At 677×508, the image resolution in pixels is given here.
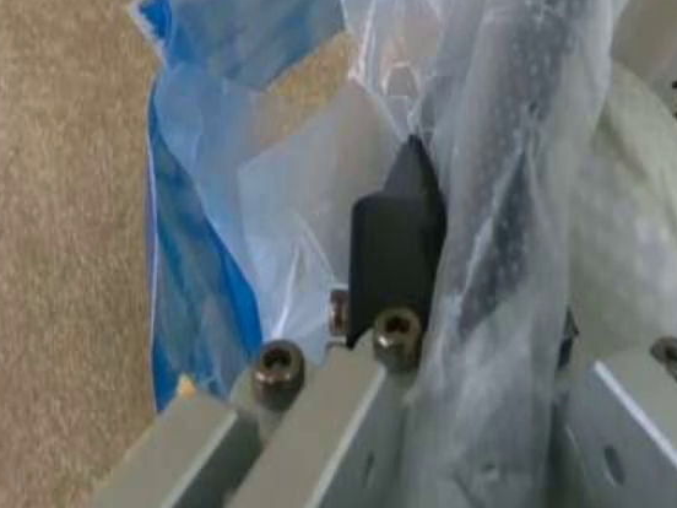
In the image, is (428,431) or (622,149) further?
(622,149)

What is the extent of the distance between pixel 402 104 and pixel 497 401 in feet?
0.229

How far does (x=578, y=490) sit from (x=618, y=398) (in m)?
0.017

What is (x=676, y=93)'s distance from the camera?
0.434 feet

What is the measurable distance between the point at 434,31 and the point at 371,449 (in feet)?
0.281

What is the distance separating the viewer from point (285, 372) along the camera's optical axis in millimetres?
100

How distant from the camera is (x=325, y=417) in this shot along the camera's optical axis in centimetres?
8.4

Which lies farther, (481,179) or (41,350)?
(41,350)

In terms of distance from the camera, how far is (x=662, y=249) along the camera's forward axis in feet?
0.373

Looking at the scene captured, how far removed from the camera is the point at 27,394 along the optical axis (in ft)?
1.408

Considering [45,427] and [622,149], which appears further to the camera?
[45,427]

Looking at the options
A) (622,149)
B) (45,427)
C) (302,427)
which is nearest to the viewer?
(302,427)

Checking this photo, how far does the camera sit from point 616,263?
4.64 inches

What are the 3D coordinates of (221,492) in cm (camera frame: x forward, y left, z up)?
(8.4, 1.6, -2.4)

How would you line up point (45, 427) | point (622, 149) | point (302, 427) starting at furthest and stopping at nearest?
point (45, 427) → point (622, 149) → point (302, 427)

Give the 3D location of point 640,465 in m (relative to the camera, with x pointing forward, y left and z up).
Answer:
(0.080, -0.041, -0.021)

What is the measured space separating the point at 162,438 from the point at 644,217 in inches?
3.69

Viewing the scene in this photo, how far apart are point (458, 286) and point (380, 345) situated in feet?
0.049

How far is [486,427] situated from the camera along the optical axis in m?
0.096

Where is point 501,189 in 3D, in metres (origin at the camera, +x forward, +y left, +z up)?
(0.102, -0.028, 0.008)

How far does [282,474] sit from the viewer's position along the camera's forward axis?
0.251ft

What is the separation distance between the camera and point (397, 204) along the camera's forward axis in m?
0.123

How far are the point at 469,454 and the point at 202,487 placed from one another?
0.040 metres
